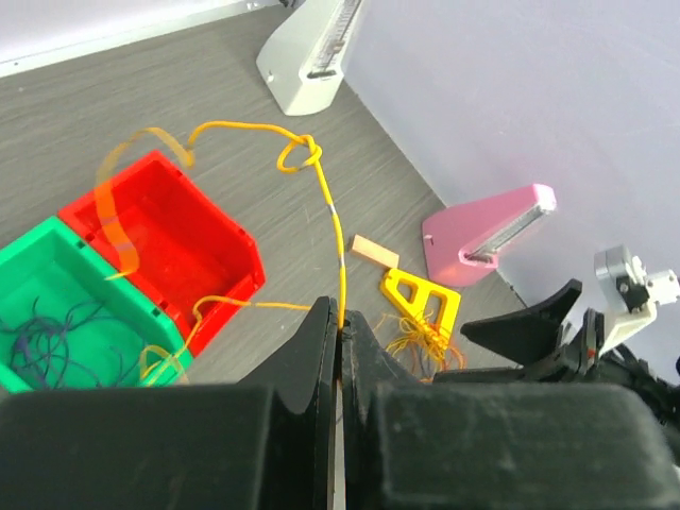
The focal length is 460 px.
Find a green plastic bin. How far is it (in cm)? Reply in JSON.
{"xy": [46, 268], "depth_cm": 45.0}
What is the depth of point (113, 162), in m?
0.527
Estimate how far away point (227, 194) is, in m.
0.584
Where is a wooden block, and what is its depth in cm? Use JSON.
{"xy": [366, 249], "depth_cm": 64.6}
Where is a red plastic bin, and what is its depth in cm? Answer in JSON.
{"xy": [200, 257], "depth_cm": 53.3}
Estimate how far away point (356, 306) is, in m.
0.618
